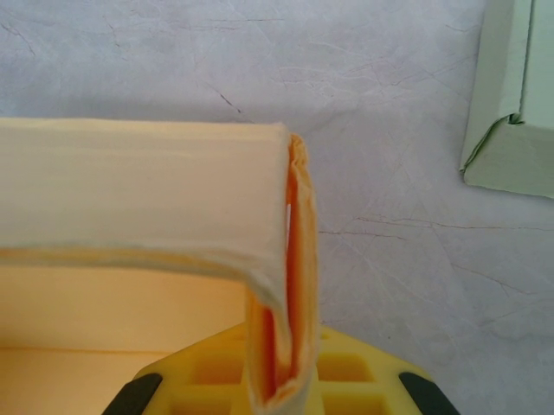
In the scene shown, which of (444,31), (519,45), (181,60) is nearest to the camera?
(519,45)

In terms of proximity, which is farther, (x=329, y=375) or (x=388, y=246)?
(x=388, y=246)

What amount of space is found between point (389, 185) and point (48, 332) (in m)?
0.146

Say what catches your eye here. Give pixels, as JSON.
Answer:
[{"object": "box", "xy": [138, 181]}]

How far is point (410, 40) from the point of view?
17.3 cm

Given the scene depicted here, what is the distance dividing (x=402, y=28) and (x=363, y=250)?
0.122m

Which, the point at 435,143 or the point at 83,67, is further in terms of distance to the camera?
the point at 83,67

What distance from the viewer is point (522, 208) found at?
13.3cm

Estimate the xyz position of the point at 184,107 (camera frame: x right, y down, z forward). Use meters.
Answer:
(-0.048, -0.055, 0.183)

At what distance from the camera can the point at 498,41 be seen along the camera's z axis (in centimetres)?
12.9

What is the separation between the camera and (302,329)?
69mm

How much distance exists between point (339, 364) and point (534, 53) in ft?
0.381

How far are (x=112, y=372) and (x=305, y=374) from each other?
0.324 ft

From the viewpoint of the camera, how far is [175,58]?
7.81 inches

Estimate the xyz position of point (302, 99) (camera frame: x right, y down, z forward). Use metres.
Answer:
(0.015, -0.055, 0.171)

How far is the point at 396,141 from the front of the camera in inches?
6.05

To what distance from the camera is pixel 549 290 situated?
0.121 m

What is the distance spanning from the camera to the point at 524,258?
0.127 m
